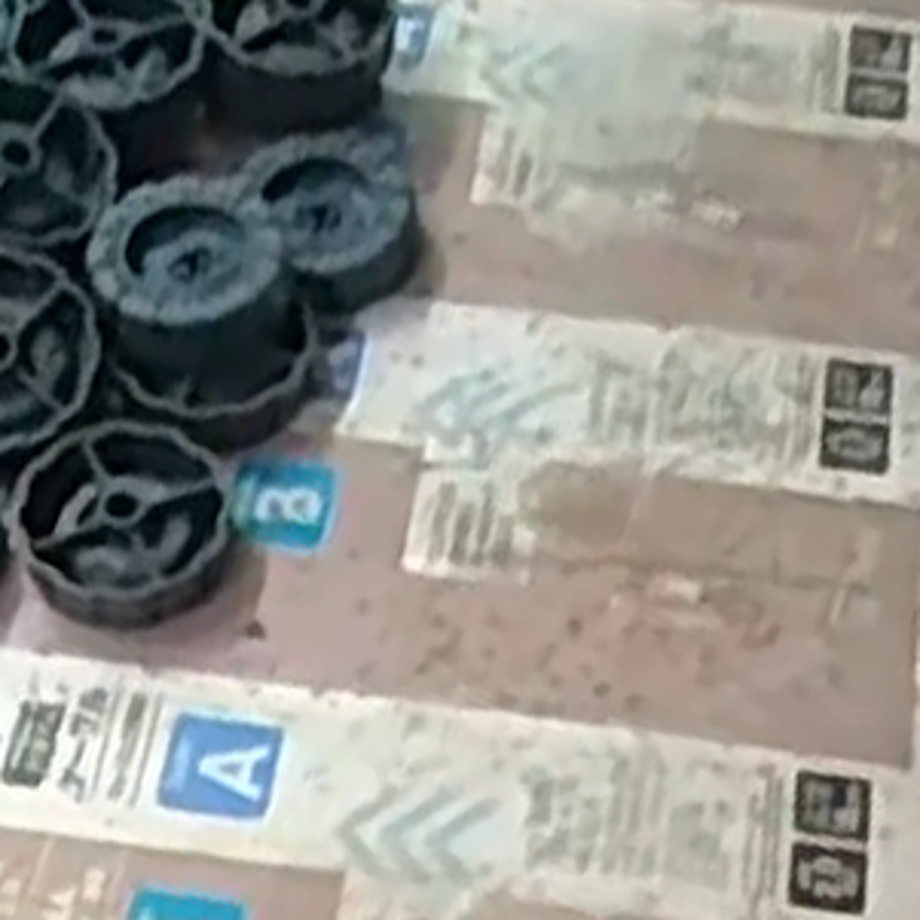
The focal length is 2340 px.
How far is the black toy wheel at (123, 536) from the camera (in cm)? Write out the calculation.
Edge pixels: (10, 523), (235, 523)
Physical size ≈ 4.2 cm
Apparent size = 235 − 10 = 225 px
Distance from the camera = focal length × physical size / apparent size = 2340 × 4.2 / 225 = 43.7 cm
